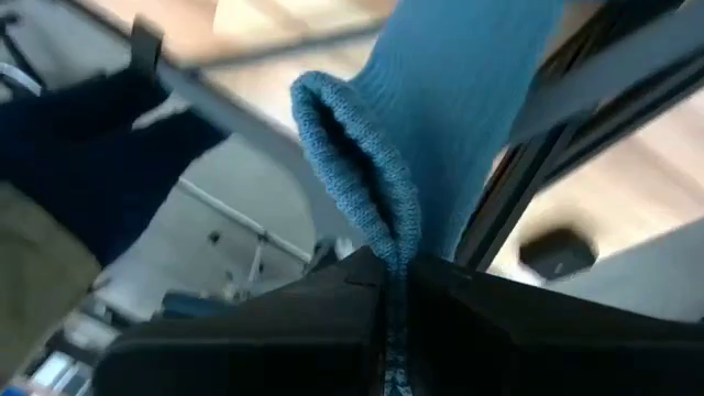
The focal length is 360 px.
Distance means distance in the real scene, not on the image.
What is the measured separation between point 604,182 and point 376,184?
0.918 ft

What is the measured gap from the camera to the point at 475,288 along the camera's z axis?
2.48 inches

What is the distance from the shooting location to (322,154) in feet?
0.327

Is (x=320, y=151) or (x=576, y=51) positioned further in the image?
(x=576, y=51)

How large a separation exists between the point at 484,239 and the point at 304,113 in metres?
0.157

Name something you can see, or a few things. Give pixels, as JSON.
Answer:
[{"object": "blue-grey cloth", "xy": [441, 131]}]

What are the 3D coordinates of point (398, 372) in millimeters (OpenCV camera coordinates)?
(11, 42, 86)

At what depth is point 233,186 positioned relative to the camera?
1545 millimetres

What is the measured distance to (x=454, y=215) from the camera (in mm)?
115

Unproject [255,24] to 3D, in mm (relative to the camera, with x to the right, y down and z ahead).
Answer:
(-79, -143, 289)

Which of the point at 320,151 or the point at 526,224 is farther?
the point at 526,224

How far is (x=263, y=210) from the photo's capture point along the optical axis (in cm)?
160.0

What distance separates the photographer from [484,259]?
22.2 centimetres

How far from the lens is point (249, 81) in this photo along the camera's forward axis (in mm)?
327

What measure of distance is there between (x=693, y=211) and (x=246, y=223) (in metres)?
1.552

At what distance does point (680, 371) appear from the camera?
38 mm

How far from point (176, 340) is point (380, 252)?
6.2 centimetres

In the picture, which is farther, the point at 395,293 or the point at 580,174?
the point at 580,174
